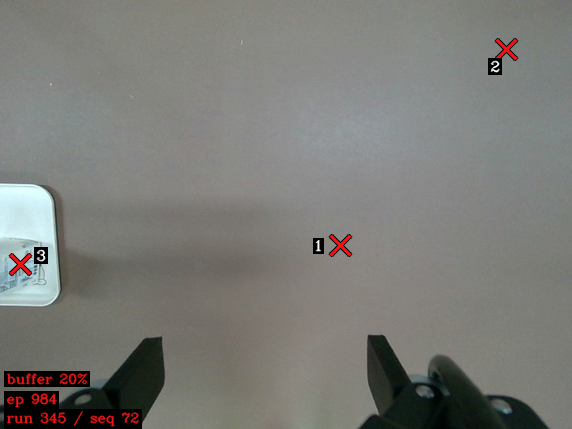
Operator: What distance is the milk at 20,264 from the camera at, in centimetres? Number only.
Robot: 58.8
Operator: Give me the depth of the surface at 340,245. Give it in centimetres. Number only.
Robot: 61.1
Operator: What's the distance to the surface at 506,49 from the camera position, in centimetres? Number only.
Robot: 55.7
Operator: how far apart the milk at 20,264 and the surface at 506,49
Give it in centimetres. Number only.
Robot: 88.9
